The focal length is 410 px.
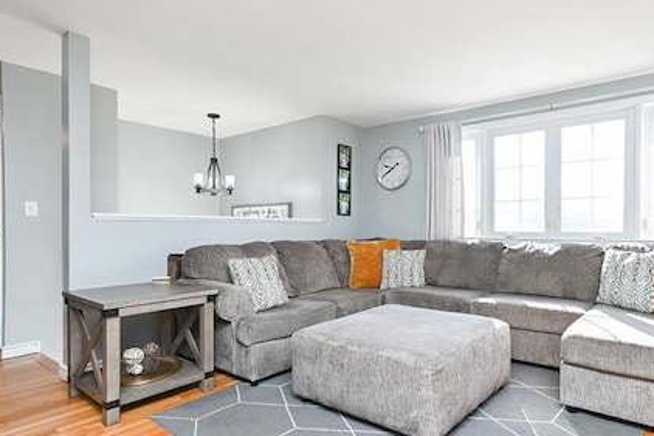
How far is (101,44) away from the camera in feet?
10.4

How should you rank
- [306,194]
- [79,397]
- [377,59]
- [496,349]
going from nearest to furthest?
1. [496,349]
2. [79,397]
3. [377,59]
4. [306,194]

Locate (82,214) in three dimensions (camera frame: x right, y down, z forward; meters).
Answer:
(-1.57, -0.01, 3.00)

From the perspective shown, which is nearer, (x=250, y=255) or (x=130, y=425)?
(x=130, y=425)

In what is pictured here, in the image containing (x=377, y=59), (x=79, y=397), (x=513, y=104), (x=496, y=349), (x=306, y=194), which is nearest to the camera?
(x=496, y=349)

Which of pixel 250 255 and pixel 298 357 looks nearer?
pixel 298 357

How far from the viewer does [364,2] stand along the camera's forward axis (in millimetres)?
2355

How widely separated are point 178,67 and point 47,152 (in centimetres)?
129

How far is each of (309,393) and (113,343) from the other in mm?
1043

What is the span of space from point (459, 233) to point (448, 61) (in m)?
1.78

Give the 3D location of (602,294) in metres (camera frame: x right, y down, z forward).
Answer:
(2.01, 0.55, 2.73)

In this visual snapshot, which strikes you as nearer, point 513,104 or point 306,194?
point 513,104

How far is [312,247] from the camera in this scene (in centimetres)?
398

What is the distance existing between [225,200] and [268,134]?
4.51 feet

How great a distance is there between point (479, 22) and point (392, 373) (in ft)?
6.92

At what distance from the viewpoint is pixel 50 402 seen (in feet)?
8.56

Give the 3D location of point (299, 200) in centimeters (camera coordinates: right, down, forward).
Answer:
(-28, -19, 501)

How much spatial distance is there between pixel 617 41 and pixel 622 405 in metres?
2.29

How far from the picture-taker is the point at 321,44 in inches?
116

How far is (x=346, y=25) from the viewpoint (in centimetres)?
265

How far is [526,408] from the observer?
83.3 inches

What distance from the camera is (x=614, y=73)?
10.1 ft

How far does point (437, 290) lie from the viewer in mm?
3542
